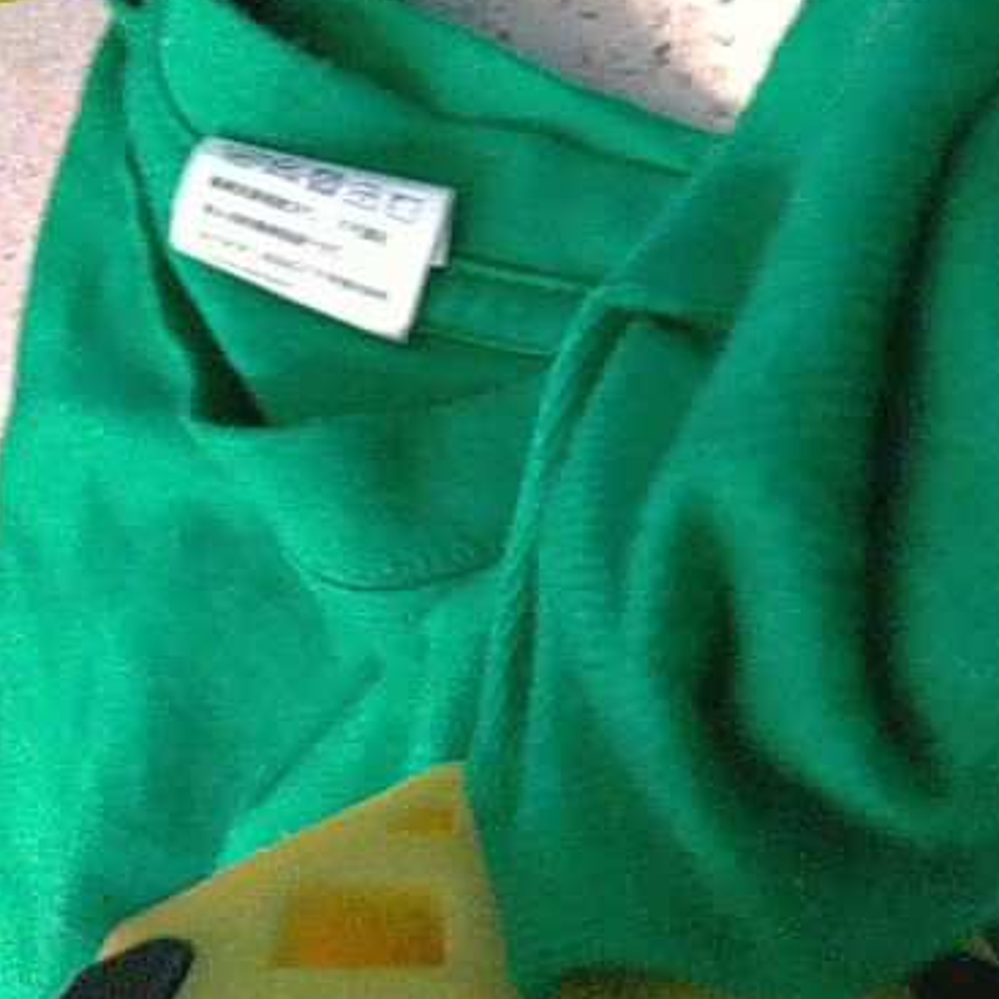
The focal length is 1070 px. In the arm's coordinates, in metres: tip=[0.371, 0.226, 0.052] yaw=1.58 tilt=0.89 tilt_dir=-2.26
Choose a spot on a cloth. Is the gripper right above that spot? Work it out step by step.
Cloth: pixel (853, 499)
Going straight down, the gripper lands at: (784, 740)
Offset right in the picture ≈ 0.036 m
Offset up in the picture ≈ 0.029 m
Picture right, in the arm's axes = (cos(yaw), sin(yaw)) = (cos(1.58), sin(1.58)) = (-0.009, 1.000)
Picture up, in the arm's axes = (-sin(yaw), cos(yaw)) = (-1.000, -0.009)
Move = offset right × picture right + offset up × picture up = 0.036 × (-0.009, 1.000) + 0.029 × (-1.000, -0.009) = (-0.029, 0.036) m
New position = tip + move = (0.371, 0.226) + (-0.029, 0.036) = (0.342, 0.262) m
Distance to move = √((-0.029)² + 0.036²) = 0.046 m
Lined up (within 0.02 m)? 0.046 ≥ 0.02, so no
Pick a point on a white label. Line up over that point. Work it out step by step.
White label: pixel (344, 240)
Going straight down, the gripper lands at: (784, 740)
Offset right in the picture ≈ -0.043 m
Offset up in the picture ≈ 0.061 m
Picture right, in the arm's axes = (cos(yaw), sin(yaw)) = (cos(1.58), sin(1.58)) = (-0.009, 1.000)
Picture up, in the arm's axes = (-sin(yaw), cos(yaw)) = (-1.000, -0.009)
Move = offset right × picture right + offset up × picture up = -0.043 × (-0.009, 1.000) + 0.061 × (-1.000, -0.009) = (-0.061, -0.044) m
New position = tip + move = (0.371, 0.226) + (-0.061, -0.044) = (0.310, 0.182) m
Distance to move = √((-0.061)² + (-0.044)²) = 0.075 m
Lined up before the move (within 0.02 m)? 0.075 ≥ 0.02, so no
